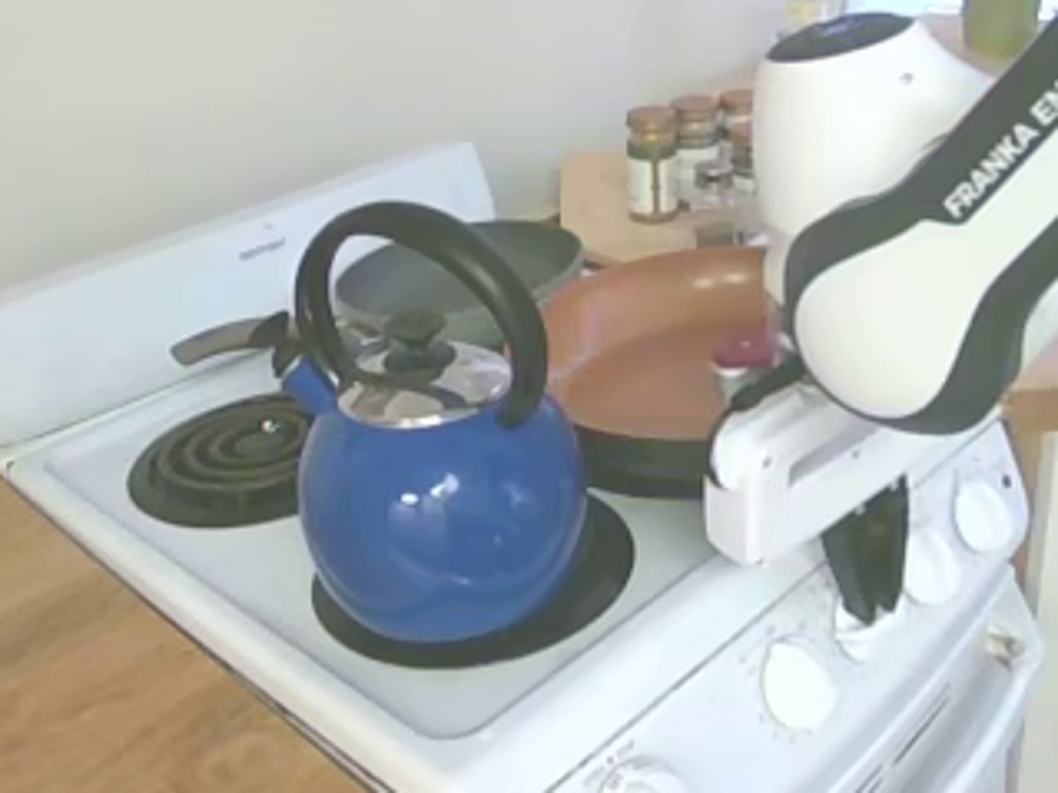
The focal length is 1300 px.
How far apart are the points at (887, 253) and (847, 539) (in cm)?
27.9
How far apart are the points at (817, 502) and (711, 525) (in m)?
0.055
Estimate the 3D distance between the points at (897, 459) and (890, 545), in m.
0.063
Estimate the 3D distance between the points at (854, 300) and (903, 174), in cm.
7.2
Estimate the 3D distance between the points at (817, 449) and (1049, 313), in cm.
18.1
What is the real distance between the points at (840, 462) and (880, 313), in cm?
20.2
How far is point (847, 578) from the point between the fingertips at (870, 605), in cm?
3.1
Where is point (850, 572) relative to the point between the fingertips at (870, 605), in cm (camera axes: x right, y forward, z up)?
-1.7, -2.4, 2.5
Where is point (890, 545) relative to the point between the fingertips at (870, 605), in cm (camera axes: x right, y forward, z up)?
0.5, -2.5, 4.0
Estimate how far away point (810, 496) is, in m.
0.658
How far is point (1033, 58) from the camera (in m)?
0.427
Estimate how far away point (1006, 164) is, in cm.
44.0
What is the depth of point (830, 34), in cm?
59.6
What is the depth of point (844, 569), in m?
0.731
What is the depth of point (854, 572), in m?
0.724
